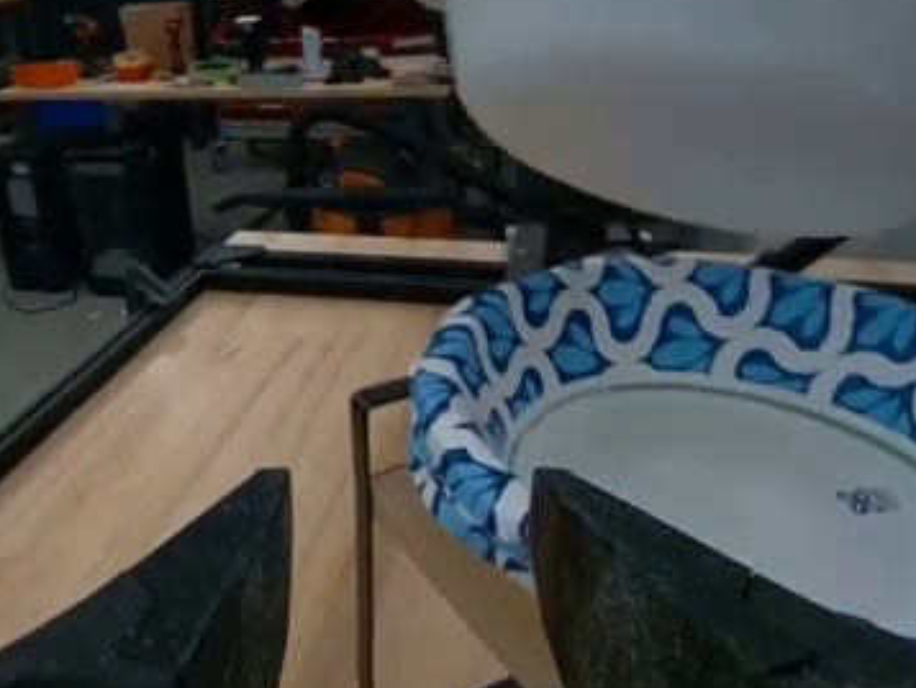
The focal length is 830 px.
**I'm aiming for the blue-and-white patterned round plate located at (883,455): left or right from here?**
right

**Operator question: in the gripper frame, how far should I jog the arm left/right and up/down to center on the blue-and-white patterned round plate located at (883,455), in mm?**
right by 150, down by 53

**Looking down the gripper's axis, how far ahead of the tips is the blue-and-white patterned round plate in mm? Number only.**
128

